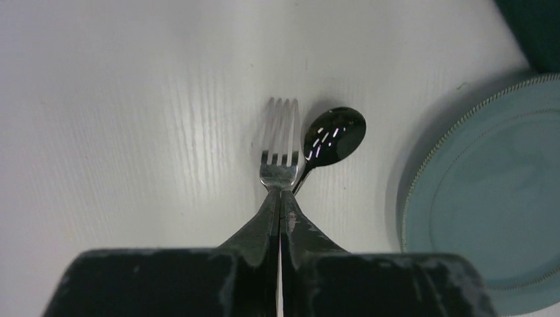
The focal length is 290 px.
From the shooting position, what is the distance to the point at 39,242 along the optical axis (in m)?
0.23

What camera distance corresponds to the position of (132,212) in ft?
0.74

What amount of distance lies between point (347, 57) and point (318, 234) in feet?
0.51

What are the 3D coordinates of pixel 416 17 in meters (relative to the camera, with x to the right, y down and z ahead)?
(0.093, -0.100, 0.199)

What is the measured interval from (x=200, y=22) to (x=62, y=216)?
0.18 m

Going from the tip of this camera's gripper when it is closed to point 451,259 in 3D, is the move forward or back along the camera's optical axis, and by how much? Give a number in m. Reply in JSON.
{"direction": "back", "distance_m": 0.117}

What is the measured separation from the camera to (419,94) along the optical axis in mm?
216

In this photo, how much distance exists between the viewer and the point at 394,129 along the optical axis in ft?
0.73

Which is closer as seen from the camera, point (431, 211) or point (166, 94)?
point (166, 94)

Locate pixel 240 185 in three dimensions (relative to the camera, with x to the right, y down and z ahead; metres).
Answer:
(-0.035, 0.020, 0.227)

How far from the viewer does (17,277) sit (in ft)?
0.77

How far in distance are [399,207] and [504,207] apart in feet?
0.31

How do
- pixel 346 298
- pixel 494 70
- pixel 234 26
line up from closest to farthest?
pixel 346 298 < pixel 234 26 < pixel 494 70

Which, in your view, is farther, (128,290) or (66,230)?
(66,230)

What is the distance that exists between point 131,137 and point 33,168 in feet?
0.25

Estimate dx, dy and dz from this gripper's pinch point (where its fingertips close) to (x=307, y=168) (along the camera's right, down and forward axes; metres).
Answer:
(0.020, -0.011, 0.074)

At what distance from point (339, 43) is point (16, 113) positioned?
23.1 centimetres

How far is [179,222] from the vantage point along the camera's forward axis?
9.13 inches

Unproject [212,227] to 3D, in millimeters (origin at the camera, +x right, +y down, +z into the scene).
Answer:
(-59, 56, 236)

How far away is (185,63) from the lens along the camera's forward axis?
7.74 inches

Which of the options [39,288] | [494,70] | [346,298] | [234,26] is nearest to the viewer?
[346,298]

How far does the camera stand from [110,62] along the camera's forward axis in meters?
0.19

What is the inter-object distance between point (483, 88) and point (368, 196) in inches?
4.80

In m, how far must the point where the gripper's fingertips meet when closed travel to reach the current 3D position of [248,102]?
0.09

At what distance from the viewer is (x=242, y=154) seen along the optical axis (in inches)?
8.63

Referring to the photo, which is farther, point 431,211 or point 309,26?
point 431,211

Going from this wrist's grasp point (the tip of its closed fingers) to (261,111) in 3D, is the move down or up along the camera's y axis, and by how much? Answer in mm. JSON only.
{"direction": "up", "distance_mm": 54}
